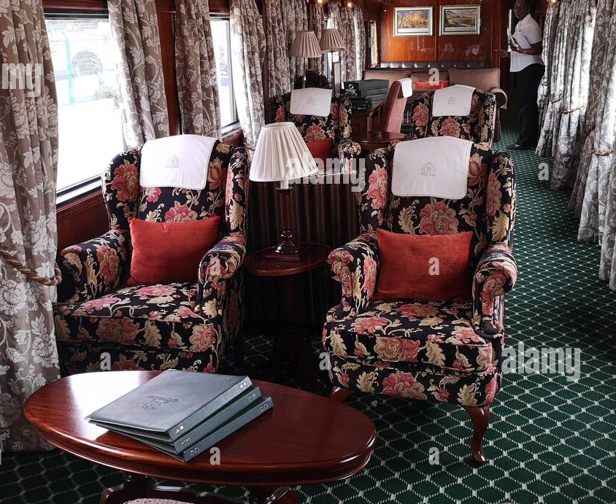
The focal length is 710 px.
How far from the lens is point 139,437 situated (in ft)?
7.17

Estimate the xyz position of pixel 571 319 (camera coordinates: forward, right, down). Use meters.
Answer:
(4.44, 1.65, 0.42)

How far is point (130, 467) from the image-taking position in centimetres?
217

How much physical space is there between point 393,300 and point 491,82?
9.13 meters

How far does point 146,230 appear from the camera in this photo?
3814 millimetres

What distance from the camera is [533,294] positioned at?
4882 millimetres

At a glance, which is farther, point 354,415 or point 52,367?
point 52,367

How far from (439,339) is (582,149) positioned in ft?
14.4

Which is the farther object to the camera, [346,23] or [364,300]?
[346,23]

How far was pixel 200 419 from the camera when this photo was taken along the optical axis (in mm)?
2188

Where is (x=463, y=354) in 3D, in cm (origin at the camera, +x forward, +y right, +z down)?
(297, 65, 43)

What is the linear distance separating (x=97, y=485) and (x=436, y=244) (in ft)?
6.07

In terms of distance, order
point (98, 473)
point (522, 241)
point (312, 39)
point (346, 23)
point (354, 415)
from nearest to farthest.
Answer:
point (354, 415), point (98, 473), point (522, 241), point (312, 39), point (346, 23)

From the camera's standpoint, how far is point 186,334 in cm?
337

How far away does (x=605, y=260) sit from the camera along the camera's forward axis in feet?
16.4

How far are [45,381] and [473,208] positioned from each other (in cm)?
224

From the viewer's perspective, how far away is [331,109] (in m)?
7.03

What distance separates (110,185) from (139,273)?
0.55 m

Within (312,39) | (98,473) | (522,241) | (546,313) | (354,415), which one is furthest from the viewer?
(312,39)

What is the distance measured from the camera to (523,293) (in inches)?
193

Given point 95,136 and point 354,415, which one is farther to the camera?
point 95,136

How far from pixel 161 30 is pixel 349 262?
2.73 meters

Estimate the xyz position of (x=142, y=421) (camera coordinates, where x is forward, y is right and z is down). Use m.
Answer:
(2.19, -0.50, 0.51)
